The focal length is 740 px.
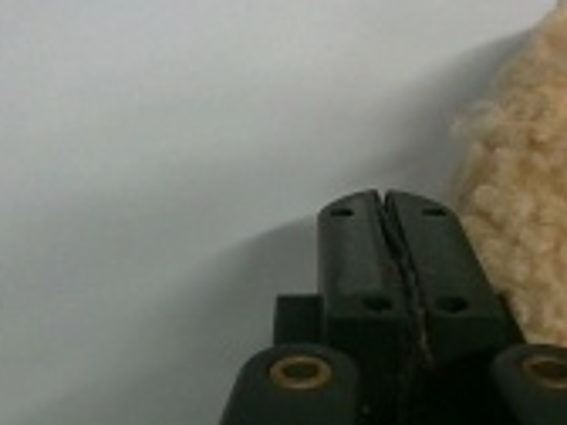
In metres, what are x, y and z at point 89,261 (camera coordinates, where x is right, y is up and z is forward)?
(-0.030, -0.008, 0.116)

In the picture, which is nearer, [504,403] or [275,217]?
[504,403]

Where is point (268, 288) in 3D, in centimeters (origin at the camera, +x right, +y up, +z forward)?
(-0.2, -1.2, 11.5)

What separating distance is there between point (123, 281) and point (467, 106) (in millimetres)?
68

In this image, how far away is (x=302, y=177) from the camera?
0.409ft

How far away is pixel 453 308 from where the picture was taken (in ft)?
0.26

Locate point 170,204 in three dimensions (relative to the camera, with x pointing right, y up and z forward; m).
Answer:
(-0.018, 0.001, 0.121)

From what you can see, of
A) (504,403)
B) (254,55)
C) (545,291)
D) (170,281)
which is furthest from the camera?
(254,55)

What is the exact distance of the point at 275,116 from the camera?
0.427 ft

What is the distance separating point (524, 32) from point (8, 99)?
0.10m

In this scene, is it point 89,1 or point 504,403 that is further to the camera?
point 89,1

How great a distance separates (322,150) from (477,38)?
0.04 metres

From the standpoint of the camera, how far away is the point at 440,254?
87 millimetres

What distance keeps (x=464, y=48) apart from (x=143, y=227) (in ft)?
0.23

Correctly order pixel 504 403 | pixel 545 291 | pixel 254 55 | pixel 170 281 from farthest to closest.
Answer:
1. pixel 254 55
2. pixel 170 281
3. pixel 545 291
4. pixel 504 403

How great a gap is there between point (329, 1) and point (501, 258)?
6.9 cm

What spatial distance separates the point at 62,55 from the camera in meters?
0.13

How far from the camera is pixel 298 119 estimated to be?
130 millimetres

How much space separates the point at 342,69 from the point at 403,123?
16 mm

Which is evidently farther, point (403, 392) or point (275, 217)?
point (275, 217)

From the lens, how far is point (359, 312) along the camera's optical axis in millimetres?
77

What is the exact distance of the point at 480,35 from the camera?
14.2 cm

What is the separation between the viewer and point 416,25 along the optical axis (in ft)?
0.47
